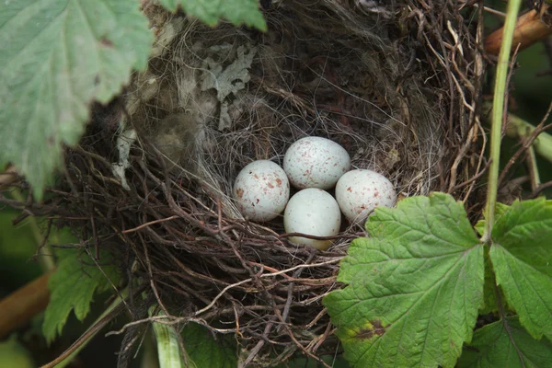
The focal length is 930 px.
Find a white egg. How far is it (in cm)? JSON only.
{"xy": [316, 163], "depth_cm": 27.5}
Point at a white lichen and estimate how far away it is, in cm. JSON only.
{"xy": [227, 78], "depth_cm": 27.0}
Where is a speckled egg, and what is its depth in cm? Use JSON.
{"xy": [363, 194], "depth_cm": 26.3}
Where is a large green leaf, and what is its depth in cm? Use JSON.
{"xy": [75, 289], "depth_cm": 25.6}
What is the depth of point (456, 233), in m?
0.210
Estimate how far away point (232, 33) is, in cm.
26.7
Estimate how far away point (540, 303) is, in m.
0.207
